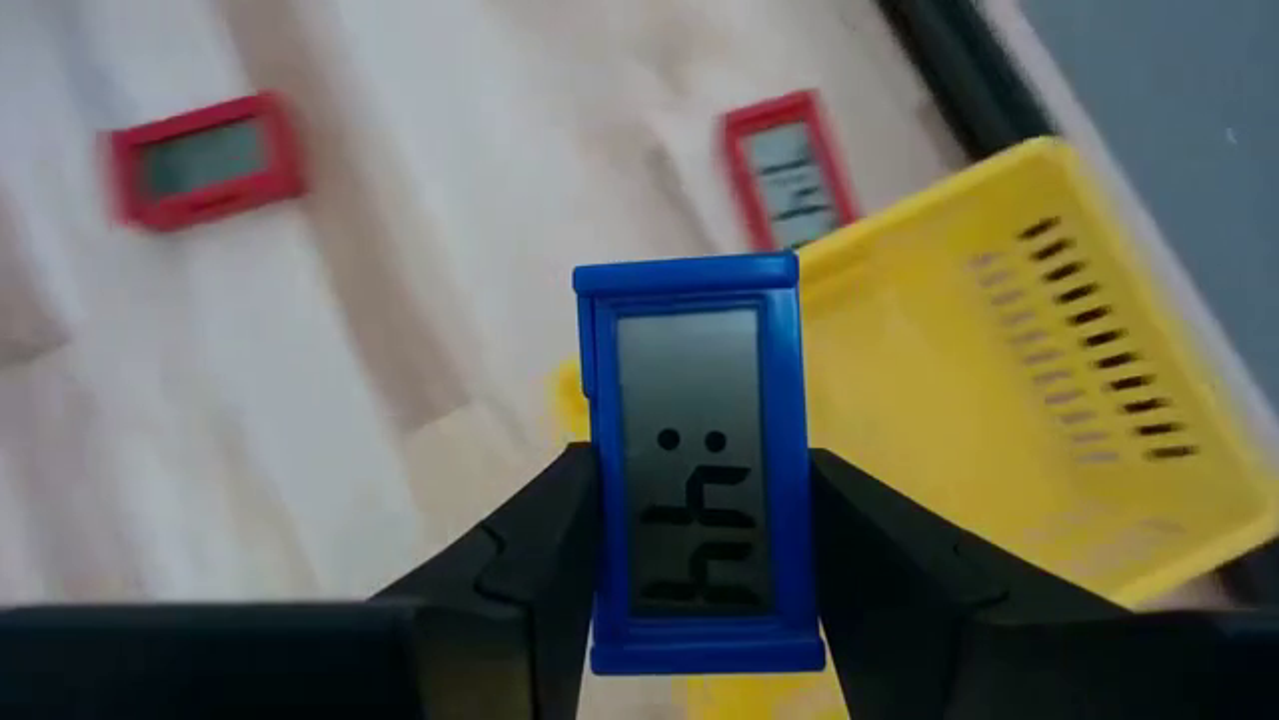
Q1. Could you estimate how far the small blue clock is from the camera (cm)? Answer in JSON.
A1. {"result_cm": 9.7}

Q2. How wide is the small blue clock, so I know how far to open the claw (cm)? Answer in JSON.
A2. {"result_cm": 3.0}

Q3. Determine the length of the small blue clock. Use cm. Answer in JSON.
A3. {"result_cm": 5.9}

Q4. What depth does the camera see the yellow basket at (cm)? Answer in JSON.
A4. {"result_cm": 21.4}

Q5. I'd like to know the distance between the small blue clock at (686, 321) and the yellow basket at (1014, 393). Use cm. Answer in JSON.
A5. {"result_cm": 16.7}

